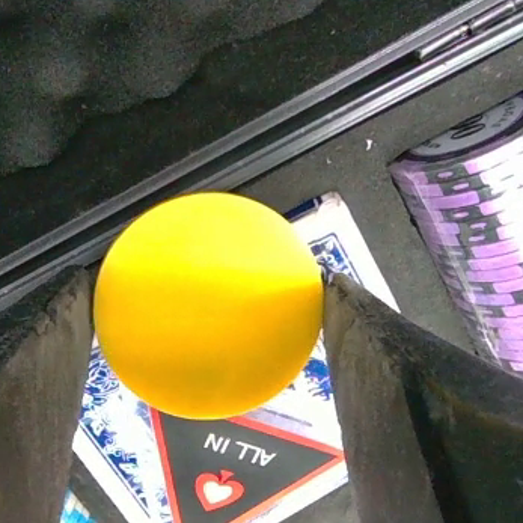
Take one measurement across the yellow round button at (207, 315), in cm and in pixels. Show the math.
Actual size ~ 4.9 cm
Edge pixels: (207, 193), (207, 418)
Apparent size = 418 - 193 = 225 px
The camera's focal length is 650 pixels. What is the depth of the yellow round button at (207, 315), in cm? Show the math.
Depth = focal length * actual size / apparent size = 650 * 4.9 / 225 = 14.2 cm
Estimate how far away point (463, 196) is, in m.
0.135
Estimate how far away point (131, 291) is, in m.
0.136
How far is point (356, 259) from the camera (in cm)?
14.8
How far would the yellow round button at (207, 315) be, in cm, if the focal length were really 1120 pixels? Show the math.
Depth = focal length * actual size / apparent size = 1120 * 4.9 / 225 = 24.4 cm
